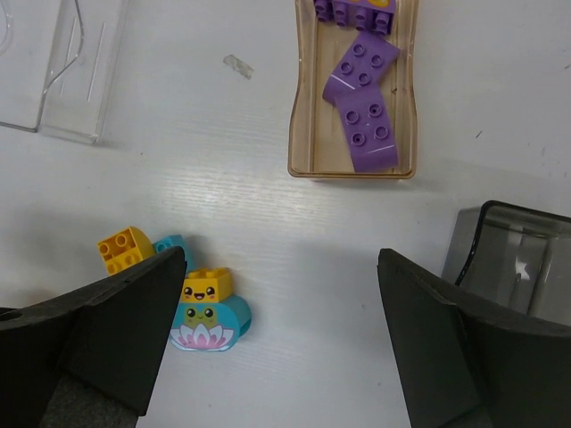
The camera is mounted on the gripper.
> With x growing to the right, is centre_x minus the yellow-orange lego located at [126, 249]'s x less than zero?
No.
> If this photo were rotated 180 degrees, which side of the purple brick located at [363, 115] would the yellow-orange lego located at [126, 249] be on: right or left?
Right.
